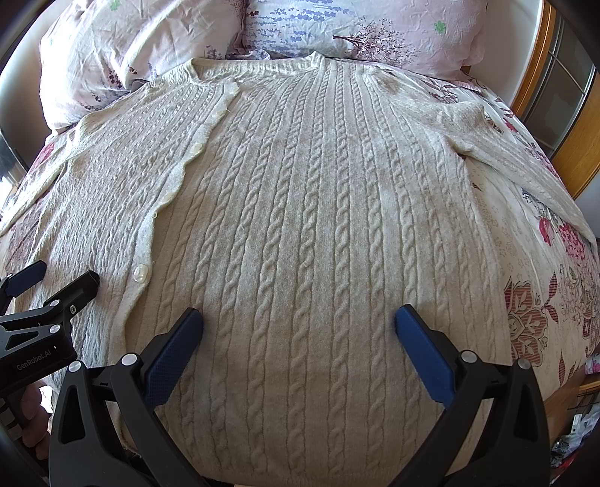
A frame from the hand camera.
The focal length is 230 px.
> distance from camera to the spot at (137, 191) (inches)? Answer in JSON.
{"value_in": 5.5}
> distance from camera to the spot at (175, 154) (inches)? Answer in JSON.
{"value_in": 6.3}
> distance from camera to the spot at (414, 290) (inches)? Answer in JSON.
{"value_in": 4.1}
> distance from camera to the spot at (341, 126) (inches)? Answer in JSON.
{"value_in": 6.8}
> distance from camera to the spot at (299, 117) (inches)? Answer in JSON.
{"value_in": 7.1}
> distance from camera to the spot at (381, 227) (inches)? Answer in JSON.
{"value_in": 4.8}
